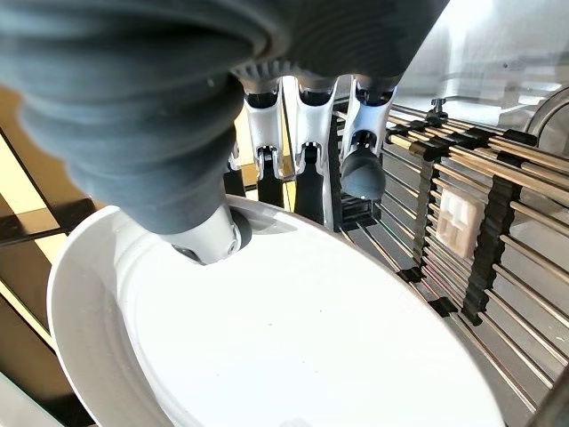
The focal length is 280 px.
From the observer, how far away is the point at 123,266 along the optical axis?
0.477 feet

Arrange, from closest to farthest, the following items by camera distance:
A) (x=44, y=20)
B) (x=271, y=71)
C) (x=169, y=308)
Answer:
(x=44, y=20)
(x=271, y=71)
(x=169, y=308)

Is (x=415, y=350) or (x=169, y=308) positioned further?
(x=169, y=308)

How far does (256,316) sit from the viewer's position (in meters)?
0.149

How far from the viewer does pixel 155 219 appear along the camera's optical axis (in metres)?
0.066

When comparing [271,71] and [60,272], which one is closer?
[271,71]

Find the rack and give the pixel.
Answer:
(462, 222)

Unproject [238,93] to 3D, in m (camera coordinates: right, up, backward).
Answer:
(-0.007, 0.028, -0.060)

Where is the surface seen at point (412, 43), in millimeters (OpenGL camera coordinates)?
(38, 50, -76)

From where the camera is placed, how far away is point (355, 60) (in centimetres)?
7.7

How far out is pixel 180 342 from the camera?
0.170m

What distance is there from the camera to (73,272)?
5.25 inches

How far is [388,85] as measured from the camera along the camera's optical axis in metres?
0.109

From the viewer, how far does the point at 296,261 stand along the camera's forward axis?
0.121m

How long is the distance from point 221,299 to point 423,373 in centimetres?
9.9

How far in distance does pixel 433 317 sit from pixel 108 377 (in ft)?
0.582

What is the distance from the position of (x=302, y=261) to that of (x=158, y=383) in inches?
5.33

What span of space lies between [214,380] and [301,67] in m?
0.175
